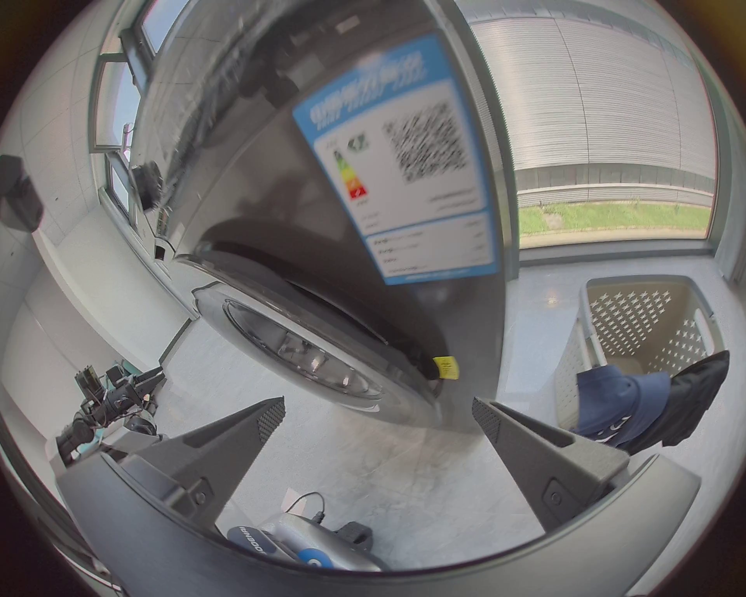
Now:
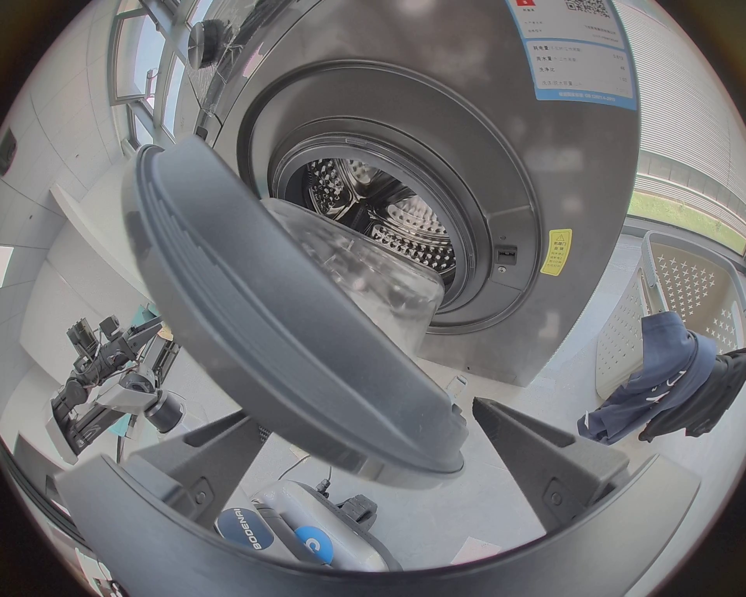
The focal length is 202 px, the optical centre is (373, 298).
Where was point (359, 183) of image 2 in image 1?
hidden
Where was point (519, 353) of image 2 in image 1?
[463, 417]
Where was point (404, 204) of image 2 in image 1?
hidden
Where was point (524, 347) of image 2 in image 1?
[464, 413]
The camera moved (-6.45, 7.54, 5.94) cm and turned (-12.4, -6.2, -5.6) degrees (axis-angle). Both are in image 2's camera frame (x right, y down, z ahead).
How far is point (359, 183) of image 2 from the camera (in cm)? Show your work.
Same point in image 1: hidden, so can't triangulate
Estimated depth ≈ 55.7 cm
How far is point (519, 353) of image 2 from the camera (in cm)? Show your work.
Same point in image 1: (463, 417)
Lens distortion: too large to triangulate
Estimated depth ≈ 30.3 cm
